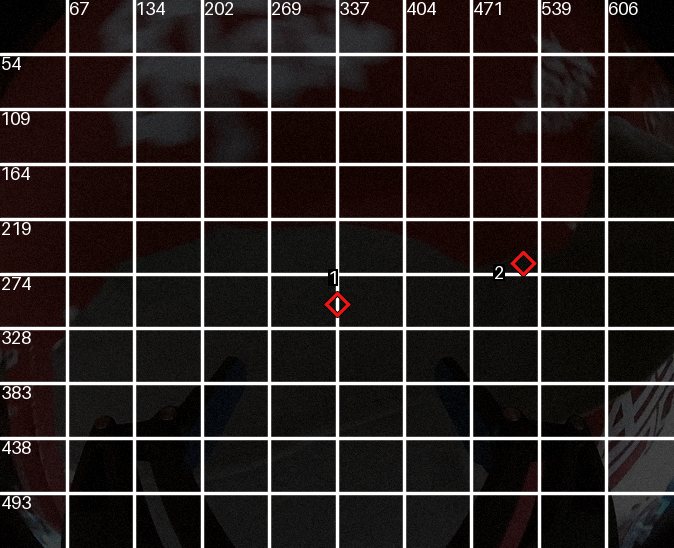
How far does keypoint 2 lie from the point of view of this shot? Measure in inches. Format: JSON {"value_in": 8.3}
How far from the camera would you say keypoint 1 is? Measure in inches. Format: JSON {"value_in": 7.7}
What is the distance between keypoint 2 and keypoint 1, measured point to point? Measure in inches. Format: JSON {"value_in": 7.6}
